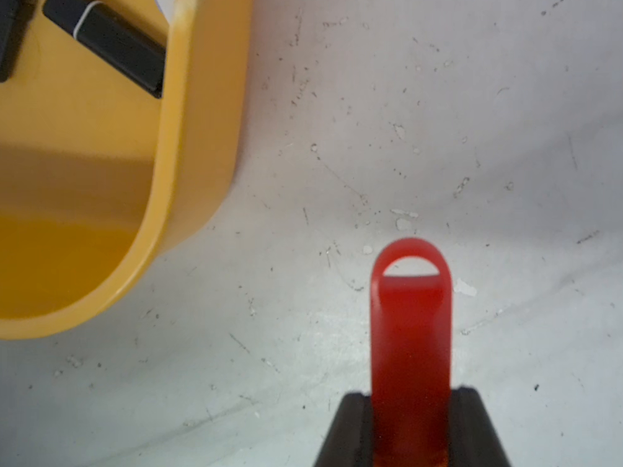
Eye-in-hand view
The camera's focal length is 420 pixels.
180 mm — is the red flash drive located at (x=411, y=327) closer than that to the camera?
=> Yes
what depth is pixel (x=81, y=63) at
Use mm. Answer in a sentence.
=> The depth is 195 mm.
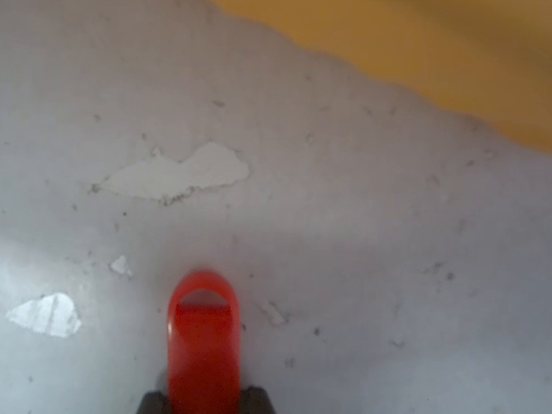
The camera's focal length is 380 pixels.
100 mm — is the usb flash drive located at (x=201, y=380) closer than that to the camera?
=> Yes
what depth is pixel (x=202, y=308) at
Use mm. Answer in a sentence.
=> The depth is 85 mm.
